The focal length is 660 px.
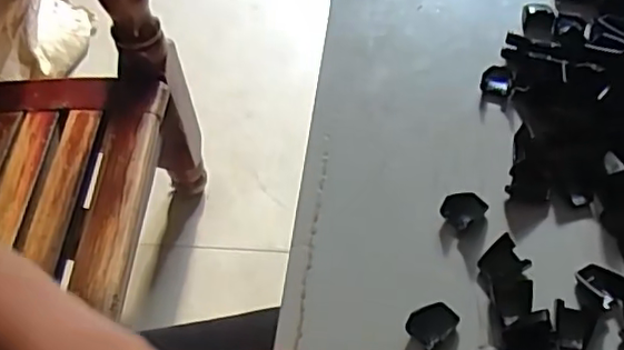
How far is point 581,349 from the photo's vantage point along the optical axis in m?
0.297

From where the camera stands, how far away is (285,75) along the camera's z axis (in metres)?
1.187

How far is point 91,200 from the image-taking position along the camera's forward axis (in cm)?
69.6

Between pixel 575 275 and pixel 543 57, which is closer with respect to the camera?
pixel 575 275

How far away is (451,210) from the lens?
0.339 m

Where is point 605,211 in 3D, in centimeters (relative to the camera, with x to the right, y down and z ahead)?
(15.3, 1.9, 33.6)

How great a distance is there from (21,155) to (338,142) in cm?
47.5

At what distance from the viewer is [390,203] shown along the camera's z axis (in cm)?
35.1

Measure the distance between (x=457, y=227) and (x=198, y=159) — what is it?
0.666m

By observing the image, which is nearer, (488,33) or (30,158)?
(488,33)

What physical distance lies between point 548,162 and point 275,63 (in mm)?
923

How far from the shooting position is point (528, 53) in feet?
1.323

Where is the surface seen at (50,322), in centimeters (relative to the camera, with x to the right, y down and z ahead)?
(-10.7, 6.1, 27.6)

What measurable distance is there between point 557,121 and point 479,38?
0.085 meters

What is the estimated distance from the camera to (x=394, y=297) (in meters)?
0.322

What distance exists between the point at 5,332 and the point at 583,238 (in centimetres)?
27.3

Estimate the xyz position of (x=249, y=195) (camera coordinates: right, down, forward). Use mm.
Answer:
(-97, 32, 1043)

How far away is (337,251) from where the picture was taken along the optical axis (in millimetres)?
337

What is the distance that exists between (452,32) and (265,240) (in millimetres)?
640

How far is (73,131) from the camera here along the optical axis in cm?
72.8

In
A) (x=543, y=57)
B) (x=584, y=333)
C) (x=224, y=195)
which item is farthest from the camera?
(x=224, y=195)

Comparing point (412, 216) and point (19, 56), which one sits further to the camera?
point (19, 56)

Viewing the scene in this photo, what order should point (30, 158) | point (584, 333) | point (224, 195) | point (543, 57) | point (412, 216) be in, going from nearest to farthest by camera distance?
point (584, 333) → point (412, 216) → point (543, 57) → point (30, 158) → point (224, 195)
